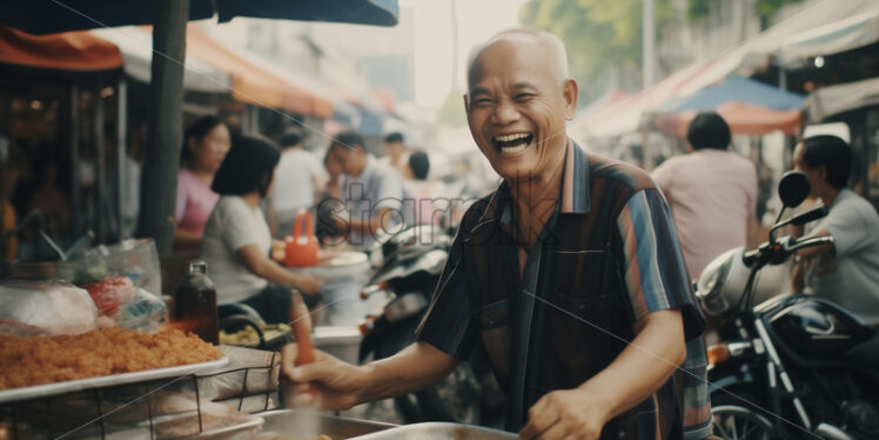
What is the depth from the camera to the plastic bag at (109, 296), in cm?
200.6
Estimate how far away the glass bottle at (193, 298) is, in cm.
234.0
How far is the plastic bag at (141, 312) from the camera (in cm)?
207.0
